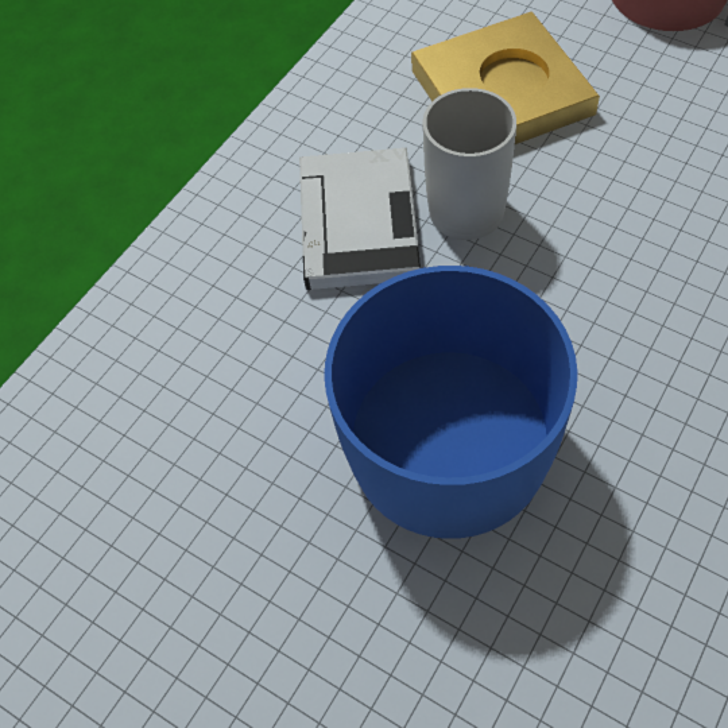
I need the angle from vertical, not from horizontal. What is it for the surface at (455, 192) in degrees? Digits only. 1
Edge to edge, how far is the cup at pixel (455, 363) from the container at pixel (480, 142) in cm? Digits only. 5.2
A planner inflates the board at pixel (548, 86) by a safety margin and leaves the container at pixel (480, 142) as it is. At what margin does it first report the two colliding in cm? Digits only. 1.1
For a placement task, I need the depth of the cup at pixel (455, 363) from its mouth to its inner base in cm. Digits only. 4.8
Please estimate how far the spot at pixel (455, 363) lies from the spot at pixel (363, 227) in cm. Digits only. 7.3
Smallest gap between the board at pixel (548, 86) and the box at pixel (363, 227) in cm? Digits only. 2.5
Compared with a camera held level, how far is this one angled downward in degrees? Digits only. 59
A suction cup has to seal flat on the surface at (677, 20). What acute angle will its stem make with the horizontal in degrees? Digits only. 6
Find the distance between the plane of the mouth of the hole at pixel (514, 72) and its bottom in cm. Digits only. 0.5
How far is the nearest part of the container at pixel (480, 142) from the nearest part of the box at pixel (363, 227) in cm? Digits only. 0.6
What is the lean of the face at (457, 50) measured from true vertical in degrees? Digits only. 90
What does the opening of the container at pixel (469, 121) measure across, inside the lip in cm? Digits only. 3.2
